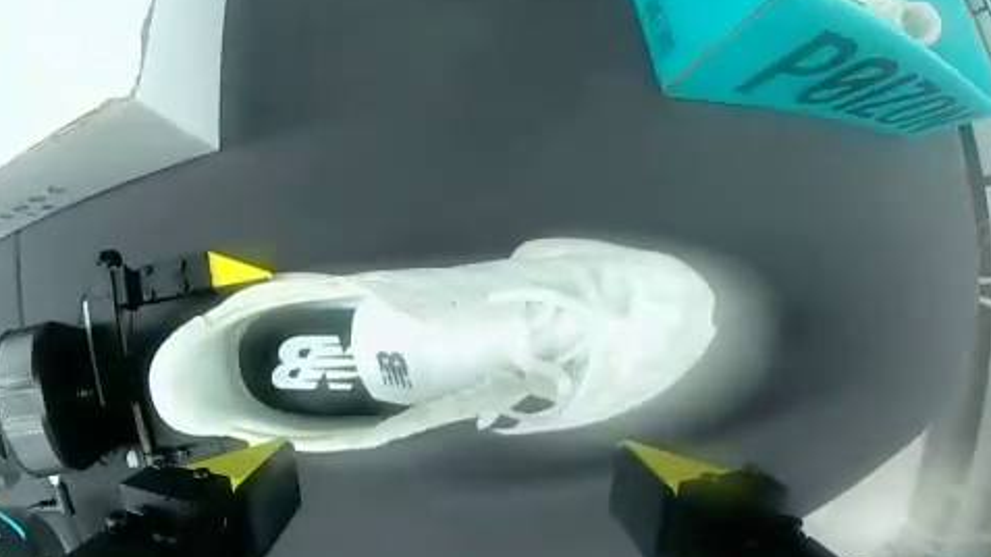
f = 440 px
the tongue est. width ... 4.2 centimetres
